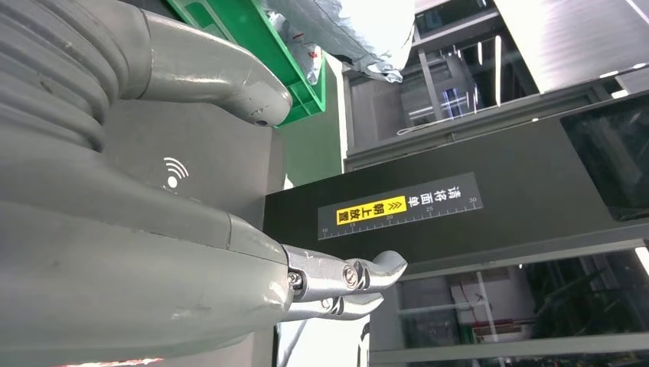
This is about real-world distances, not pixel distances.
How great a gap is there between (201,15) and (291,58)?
0.128 m

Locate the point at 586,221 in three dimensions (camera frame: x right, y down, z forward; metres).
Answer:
(0.223, 0.029, 0.279)

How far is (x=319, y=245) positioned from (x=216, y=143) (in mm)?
170

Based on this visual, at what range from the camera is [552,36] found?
7.786 ft

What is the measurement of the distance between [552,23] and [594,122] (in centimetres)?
279.2

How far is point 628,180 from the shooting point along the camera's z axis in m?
0.281

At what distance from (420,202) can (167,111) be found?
0.278 meters

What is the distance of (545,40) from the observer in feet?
7.814

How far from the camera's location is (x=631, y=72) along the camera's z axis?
6.775 feet

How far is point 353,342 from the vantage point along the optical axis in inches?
20.29

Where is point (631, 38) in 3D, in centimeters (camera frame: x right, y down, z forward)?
(199.6, -97.2, 213.2)

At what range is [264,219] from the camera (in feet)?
1.428

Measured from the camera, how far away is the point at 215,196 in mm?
362

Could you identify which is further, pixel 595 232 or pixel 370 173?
pixel 370 173

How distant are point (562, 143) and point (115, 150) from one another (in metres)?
0.405

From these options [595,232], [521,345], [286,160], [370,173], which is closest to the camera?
[595,232]

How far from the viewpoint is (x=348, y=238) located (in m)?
0.369

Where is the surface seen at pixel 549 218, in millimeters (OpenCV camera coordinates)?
(200, 27, 292)

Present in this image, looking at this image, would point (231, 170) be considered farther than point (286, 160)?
No

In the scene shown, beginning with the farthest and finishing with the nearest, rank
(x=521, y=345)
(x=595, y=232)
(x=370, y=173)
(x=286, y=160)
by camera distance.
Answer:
(x=521, y=345) > (x=286, y=160) > (x=370, y=173) > (x=595, y=232)

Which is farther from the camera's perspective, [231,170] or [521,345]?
[521,345]

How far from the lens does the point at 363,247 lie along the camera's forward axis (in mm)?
356

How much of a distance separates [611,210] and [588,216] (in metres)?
0.018
